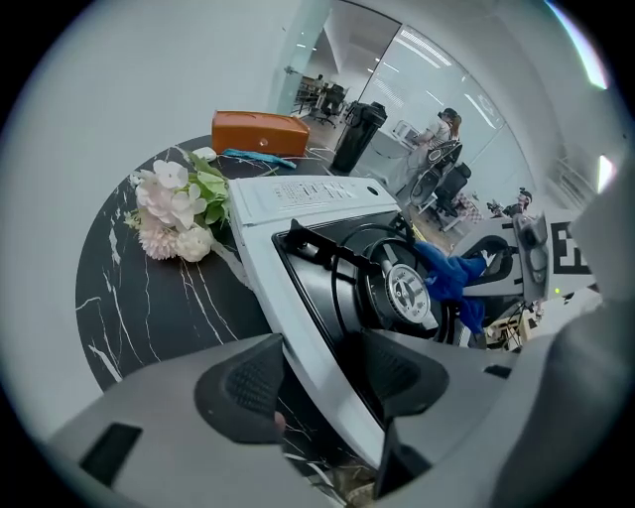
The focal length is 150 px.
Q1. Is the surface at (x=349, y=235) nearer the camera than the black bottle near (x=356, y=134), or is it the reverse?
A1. the surface at (x=349, y=235)

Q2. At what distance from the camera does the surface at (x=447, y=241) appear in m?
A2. 2.27 meters

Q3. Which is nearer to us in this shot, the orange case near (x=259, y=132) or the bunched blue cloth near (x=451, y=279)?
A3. the bunched blue cloth

